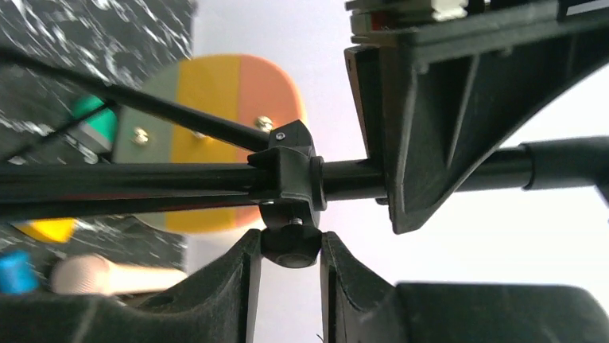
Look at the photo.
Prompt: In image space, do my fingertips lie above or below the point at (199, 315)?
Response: The fingertips appear above the point at (199, 315) in the photo.

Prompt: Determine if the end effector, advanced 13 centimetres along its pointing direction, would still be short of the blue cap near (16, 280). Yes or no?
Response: no

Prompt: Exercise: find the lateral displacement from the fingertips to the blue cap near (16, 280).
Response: Maybe 24.1 centimetres left.

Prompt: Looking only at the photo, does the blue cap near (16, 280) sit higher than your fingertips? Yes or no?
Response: No.

